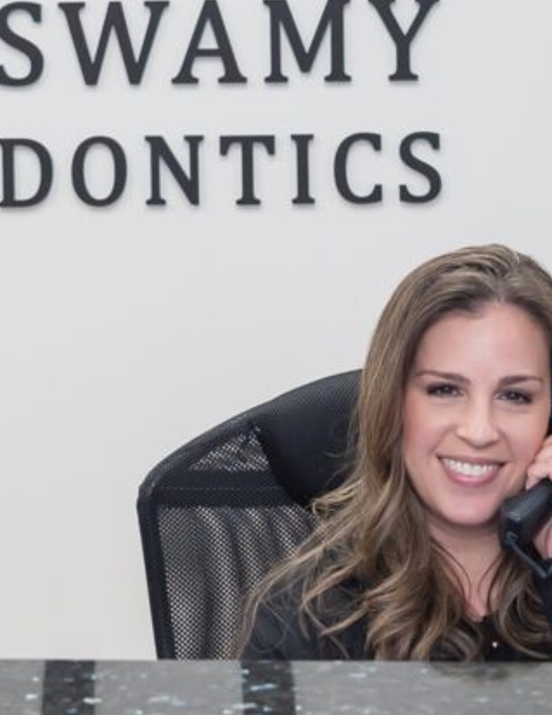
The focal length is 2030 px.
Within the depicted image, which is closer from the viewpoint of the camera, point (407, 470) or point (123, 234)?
point (407, 470)

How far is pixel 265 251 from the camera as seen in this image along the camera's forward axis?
3732 mm

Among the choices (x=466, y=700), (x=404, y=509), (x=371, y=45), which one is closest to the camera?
(x=466, y=700)

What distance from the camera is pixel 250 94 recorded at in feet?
12.1

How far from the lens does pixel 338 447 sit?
2.45 meters

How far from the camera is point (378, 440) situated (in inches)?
90.6

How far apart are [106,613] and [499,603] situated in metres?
1.68

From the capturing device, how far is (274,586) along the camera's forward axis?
2277 mm

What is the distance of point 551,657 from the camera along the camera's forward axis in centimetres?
223

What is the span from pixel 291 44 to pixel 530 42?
0.43m

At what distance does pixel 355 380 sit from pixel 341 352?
1.28 metres

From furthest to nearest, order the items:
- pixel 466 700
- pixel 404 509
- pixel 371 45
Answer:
pixel 371 45, pixel 404 509, pixel 466 700

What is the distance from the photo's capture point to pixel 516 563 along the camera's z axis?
7.52 ft

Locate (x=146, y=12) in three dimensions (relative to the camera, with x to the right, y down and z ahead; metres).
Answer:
(-0.24, -0.63, 3.68)

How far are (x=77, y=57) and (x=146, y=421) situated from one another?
69 centimetres

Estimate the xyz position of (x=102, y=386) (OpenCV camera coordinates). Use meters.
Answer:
(-0.32, 0.05, 3.80)

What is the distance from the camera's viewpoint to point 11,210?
375 cm

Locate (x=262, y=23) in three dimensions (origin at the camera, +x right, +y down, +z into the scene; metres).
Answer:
(-0.02, -0.61, 3.67)

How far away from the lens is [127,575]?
3.83m

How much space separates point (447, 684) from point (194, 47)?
8.54ft

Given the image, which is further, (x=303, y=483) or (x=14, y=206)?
(x=14, y=206)

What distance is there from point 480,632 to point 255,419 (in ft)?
1.25

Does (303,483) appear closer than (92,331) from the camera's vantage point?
Yes
